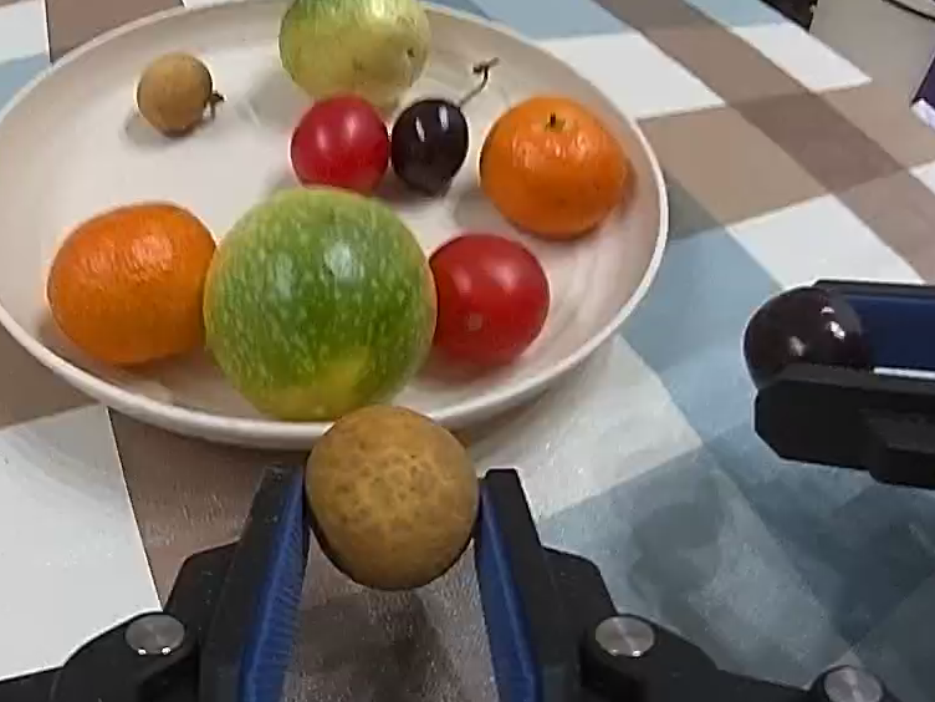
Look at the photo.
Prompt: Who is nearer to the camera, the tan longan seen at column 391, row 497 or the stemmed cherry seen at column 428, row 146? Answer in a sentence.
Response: The tan longan seen at column 391, row 497 and the stemmed cherry seen at column 428, row 146 differ in depth, and the closer of them is the tan longan.

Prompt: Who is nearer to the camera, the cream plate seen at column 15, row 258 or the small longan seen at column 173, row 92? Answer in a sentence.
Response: The cream plate seen at column 15, row 258 and the small longan seen at column 173, row 92 differ in depth, and the closer of them is the cream plate.

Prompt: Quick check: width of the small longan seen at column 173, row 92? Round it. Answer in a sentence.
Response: Width-wise, the small longan seen at column 173, row 92 comes in at 3 centimeters.

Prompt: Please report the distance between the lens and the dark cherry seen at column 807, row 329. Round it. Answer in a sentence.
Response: The z-distance from the camera to the dark cherry seen at column 807, row 329 is 13 centimeters.

